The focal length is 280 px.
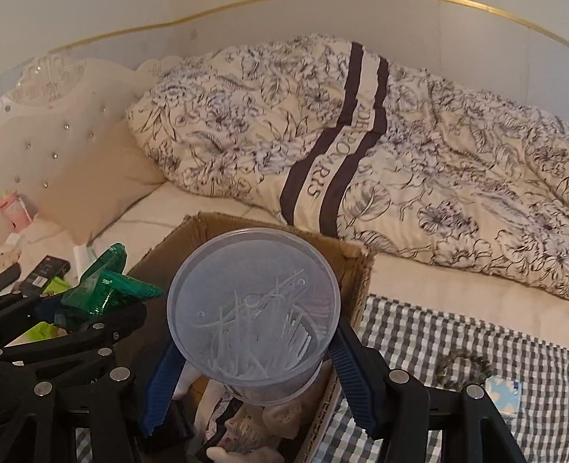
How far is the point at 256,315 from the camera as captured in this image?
0.094m

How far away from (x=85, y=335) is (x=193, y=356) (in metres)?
0.076

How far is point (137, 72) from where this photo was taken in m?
1.053

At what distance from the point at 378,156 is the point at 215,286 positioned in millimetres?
576

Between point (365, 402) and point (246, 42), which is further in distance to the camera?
point (246, 42)

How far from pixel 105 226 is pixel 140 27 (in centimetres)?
118.0

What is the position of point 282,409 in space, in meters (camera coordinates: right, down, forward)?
(0.001, 0.153, 0.206)

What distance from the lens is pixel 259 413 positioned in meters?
0.217

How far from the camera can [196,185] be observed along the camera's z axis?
2.179 feet

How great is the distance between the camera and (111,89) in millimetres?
932

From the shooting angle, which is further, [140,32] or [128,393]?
[140,32]

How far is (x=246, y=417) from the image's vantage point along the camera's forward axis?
0.723 ft

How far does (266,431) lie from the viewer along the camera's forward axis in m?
0.210

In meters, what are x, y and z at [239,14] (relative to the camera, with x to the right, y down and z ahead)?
(-0.191, -1.070, 1.054)

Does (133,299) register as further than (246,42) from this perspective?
No

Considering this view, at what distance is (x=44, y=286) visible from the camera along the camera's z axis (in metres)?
0.403

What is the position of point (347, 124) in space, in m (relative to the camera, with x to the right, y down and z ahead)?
(0.166, -0.273, 0.669)

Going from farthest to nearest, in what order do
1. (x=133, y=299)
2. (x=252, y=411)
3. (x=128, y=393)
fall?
(x=252, y=411) → (x=133, y=299) → (x=128, y=393)

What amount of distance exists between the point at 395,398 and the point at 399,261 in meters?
0.431

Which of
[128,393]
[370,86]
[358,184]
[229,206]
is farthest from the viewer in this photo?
[370,86]

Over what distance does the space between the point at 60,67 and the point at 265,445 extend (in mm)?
1349

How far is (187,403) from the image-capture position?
0.271 meters

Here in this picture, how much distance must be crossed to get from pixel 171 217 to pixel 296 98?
1.480 ft
